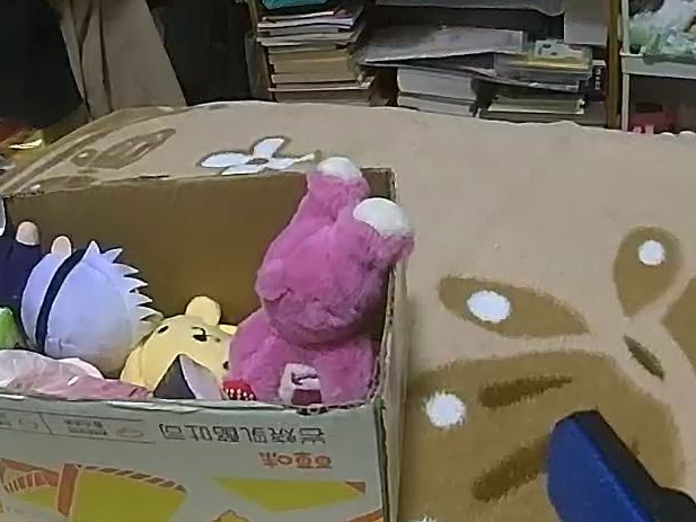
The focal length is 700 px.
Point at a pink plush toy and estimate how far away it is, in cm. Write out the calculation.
Pixel: (323, 277)
Edge pixels: (261, 267), (380, 302)
Size in the image = sqrt((380 - 261)^2 + (302 - 267)^2) = 124 px
Actual size: about 4.7 cm
Depth = focal length * actual size / size in the image = 700 * 4.7 / 124 = 26.5 cm
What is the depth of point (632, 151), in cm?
51.6
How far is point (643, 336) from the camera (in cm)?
33.8
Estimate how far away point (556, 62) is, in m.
1.141
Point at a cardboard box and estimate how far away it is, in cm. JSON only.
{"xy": [235, 481], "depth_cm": 24.0}
